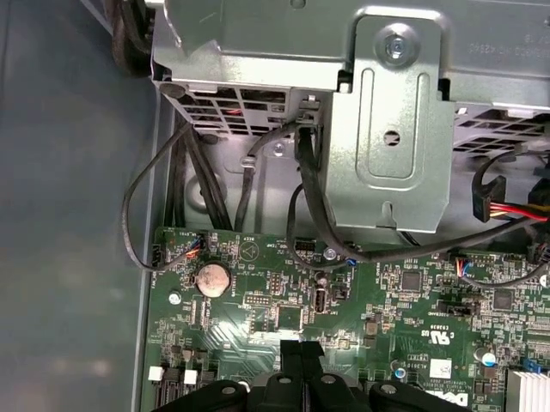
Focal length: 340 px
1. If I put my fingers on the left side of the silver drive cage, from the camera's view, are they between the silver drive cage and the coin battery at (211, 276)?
yes
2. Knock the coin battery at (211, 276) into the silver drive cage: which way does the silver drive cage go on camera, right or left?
right
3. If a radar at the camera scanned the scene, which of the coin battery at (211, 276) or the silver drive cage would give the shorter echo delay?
the silver drive cage
